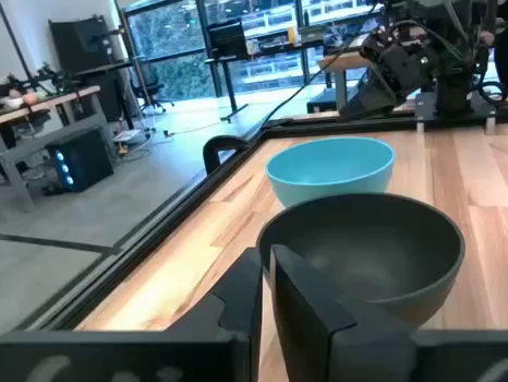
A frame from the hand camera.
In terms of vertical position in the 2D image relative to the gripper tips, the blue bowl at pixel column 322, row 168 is further up.
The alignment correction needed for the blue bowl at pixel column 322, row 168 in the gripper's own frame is 11.5 centimetres to the right and 6.9 centimetres down.
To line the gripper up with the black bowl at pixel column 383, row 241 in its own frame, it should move 12.8 centimetres to the right and 8.9 centimetres down.
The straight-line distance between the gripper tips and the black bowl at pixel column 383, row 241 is 24.7 centimetres.
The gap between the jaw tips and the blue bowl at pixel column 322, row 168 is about 39.8 centimetres.
